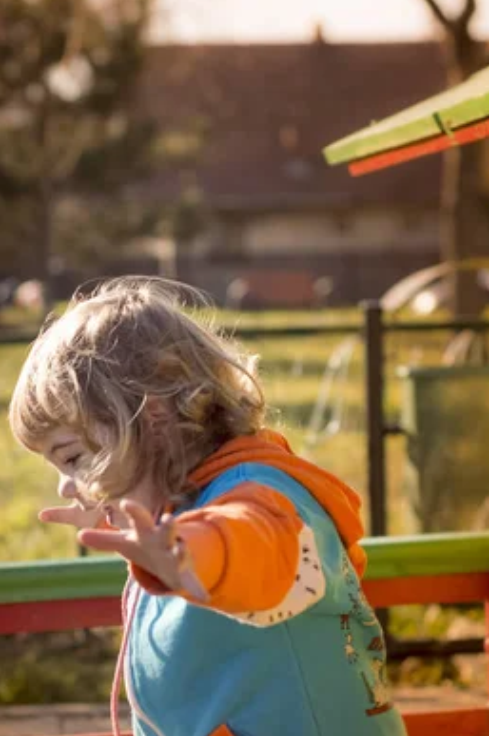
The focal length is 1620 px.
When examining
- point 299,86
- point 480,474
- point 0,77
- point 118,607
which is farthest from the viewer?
point 299,86

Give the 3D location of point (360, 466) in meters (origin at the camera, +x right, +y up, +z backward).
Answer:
(0.76, -0.65, -10.59)

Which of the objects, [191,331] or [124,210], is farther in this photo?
[124,210]

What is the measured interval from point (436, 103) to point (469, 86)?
8 cm

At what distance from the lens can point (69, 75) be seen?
104 ft

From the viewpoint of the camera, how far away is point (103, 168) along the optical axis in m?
32.7

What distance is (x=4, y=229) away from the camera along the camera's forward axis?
33054mm

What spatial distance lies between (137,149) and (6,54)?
3.39m

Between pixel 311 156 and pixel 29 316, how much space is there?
55.2 ft

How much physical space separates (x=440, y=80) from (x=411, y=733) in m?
48.5

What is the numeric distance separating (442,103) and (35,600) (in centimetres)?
129

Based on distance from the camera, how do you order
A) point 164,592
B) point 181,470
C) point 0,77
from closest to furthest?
point 164,592, point 181,470, point 0,77

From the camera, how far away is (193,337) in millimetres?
2013

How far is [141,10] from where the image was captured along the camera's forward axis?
94.7 feet

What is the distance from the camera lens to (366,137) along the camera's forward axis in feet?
11.8

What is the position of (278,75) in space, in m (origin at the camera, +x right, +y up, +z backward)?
(1.04, 8.98, -50.17)

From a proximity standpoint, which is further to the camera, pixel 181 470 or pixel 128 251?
pixel 128 251

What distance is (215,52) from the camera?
29.0 metres

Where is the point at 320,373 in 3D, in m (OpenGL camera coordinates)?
(0.55, -0.04, -11.69)

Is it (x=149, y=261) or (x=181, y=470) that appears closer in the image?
(x=181, y=470)

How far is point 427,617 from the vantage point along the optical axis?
22.9 feet

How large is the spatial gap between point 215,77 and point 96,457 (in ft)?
151

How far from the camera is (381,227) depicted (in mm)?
46731
